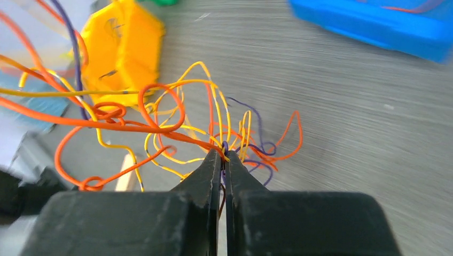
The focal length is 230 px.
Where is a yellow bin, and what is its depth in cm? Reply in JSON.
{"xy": [123, 32], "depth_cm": 35.9}
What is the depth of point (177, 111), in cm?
36.8
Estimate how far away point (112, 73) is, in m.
0.45
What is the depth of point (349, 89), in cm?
24.5
